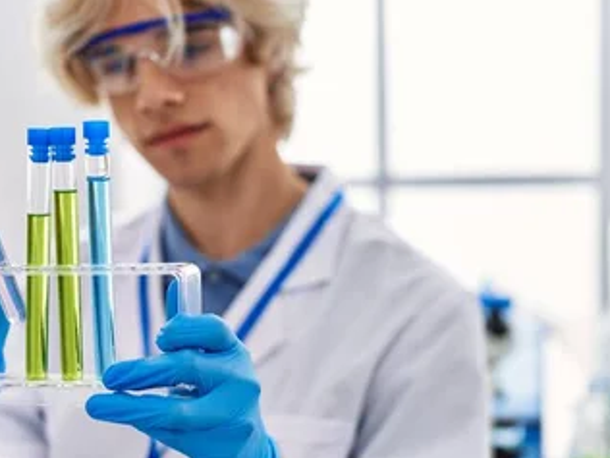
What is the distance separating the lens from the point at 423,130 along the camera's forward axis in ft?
6.91

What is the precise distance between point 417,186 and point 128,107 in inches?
44.0

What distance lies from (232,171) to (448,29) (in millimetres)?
996

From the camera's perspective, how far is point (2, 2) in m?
1.04

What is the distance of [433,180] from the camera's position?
2106 mm

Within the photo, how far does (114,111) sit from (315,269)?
0.26 m

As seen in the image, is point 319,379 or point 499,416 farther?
point 499,416

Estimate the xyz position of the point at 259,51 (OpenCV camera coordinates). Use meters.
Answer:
(-0.05, -0.18, 1.15)

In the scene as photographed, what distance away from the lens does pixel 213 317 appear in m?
0.78

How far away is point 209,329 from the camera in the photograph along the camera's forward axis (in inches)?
30.2

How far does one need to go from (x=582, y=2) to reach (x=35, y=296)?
4.92 ft

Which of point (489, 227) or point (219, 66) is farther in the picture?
point (489, 227)

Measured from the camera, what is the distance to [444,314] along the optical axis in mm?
1113

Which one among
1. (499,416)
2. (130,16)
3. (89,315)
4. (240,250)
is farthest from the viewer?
(499,416)

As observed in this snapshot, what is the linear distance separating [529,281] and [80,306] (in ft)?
4.73

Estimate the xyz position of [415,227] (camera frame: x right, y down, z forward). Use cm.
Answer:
(21, 0, 214)

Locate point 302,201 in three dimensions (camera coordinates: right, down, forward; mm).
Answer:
(-3, -29, 1240)

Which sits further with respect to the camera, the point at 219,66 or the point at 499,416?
the point at 499,416

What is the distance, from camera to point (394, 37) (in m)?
2.10

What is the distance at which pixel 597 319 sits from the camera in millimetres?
1976

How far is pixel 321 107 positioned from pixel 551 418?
713 mm

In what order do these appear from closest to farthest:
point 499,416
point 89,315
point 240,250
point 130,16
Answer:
point 89,315
point 130,16
point 240,250
point 499,416

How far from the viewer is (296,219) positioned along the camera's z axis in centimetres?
121
